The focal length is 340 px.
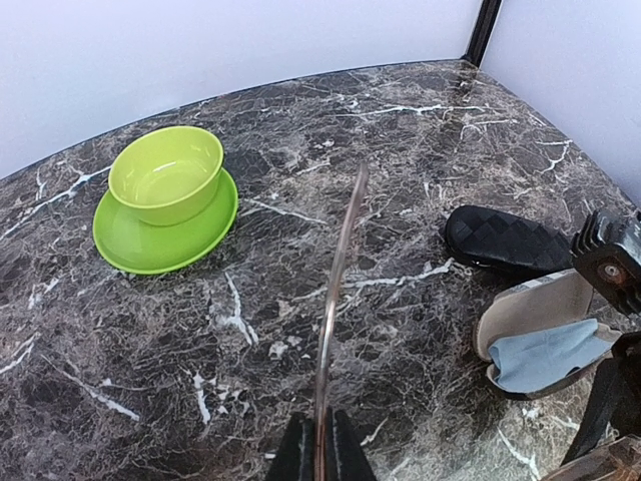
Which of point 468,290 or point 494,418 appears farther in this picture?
point 468,290

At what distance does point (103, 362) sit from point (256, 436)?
0.139m

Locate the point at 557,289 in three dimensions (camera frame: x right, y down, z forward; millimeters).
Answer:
(218, 42, 251)

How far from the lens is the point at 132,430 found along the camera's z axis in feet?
0.680

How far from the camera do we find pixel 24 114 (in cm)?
33.5

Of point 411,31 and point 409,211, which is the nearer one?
point 409,211

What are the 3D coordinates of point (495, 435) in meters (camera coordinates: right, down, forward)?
(0.146, 0.154, 0.217)

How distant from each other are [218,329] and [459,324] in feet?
0.667

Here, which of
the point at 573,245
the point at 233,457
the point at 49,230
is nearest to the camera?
the point at 573,245

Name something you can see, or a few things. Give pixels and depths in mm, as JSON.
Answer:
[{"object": "blue cloth", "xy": [551, 355], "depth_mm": 241}, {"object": "green plate", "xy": [131, 246], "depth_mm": 294}, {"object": "open beige case", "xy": [536, 306], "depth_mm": 250}, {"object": "black bumpy case", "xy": [506, 242], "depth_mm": 288}, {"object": "green bowl", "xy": [165, 173], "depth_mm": 338}]

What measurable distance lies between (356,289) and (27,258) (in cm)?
34.9

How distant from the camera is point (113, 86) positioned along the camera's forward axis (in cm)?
39.0

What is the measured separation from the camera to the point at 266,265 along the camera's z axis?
302mm

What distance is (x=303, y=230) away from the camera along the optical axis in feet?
1.072

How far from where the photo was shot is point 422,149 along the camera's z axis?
1.361 ft

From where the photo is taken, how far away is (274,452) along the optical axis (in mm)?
210

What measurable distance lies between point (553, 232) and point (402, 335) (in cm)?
19.5

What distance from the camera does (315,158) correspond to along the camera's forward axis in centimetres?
38.9
